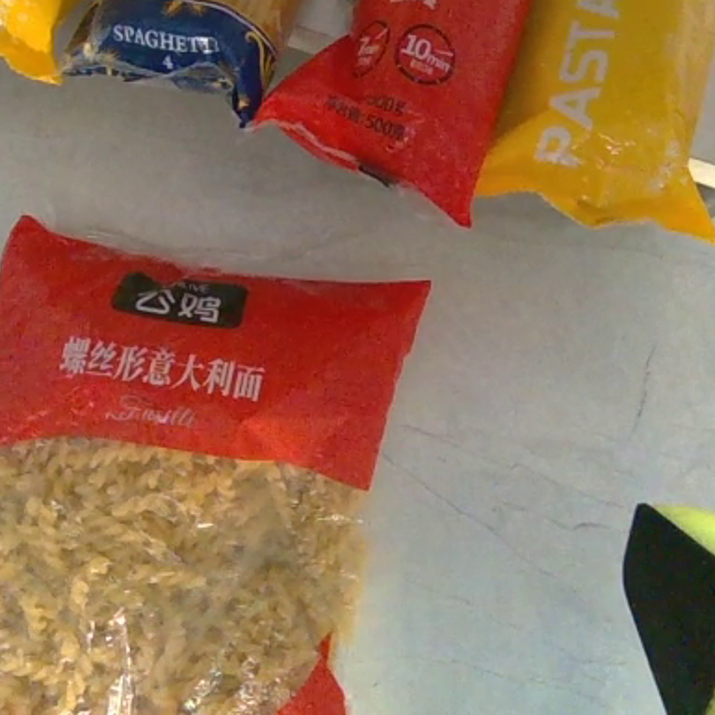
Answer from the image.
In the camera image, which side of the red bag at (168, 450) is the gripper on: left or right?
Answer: Right.
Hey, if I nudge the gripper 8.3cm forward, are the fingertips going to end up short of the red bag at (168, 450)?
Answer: Yes.
